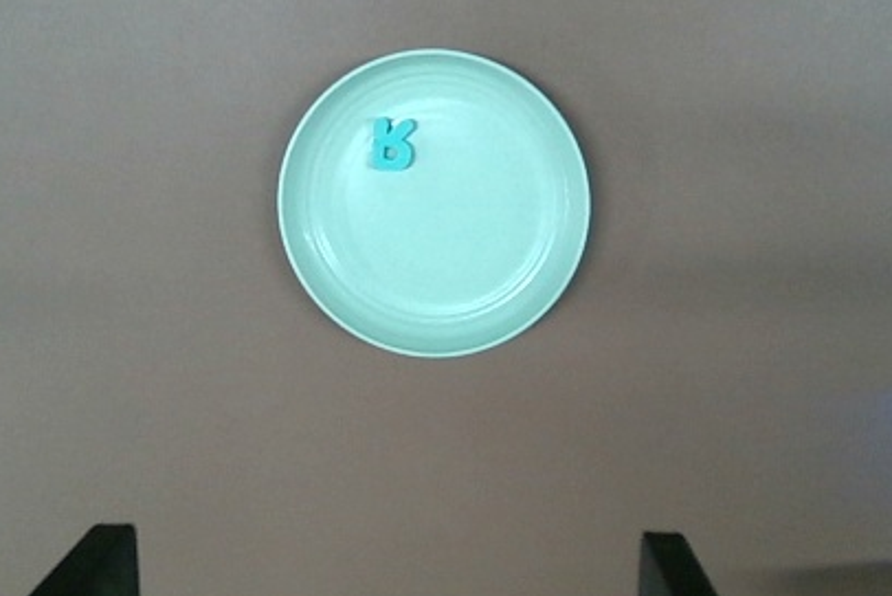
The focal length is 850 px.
Width of the mint plate please. Report lengths in centimetres. 20.0cm
